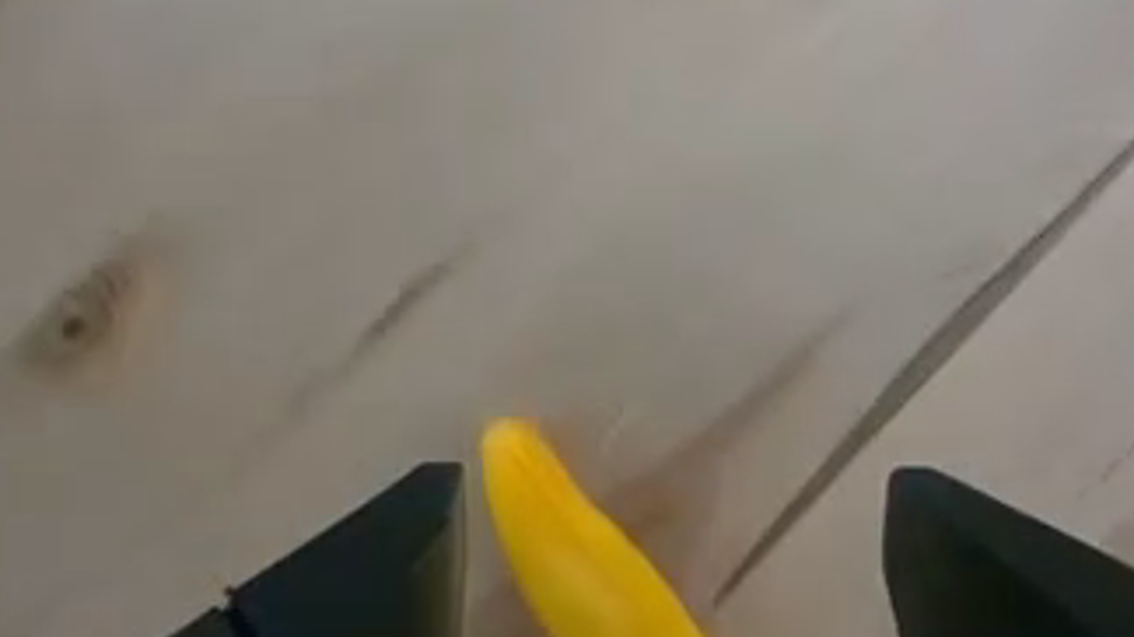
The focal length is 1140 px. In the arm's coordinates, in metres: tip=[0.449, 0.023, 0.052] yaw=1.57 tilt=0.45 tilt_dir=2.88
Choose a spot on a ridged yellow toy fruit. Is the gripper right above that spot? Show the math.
Ridged yellow toy fruit: at (603, 600)
Where the gripper would land: (620, 487)
Error right in the picture ≈ -0.004 m
Error up in the picture ≈ -0.013 m
Picture right, in the arm's axes = (cos(yaw), sin(yaw)) = (cos(1.57), sin(1.57)) = (0.001, 1.000)
Picture up, in the arm's axes = (-sin(yaw), cos(yaw)) = (-1.000, 0.001)
Move = error right · picture right + error up · picture up = -0.004 · (0.001, 1.000) + (-0.013) · (-1.000, 0.001) = (0.013, -0.004) m
Goal = tip + move = (0.449, 0.023) + (0.013, -0.004) = (0.462, 0.019) m
Distance to move = √(0.013² + (-0.004)²) = 0.014 m
Lined up (within 0.02 m)? 0.014 < 0.02, so yes
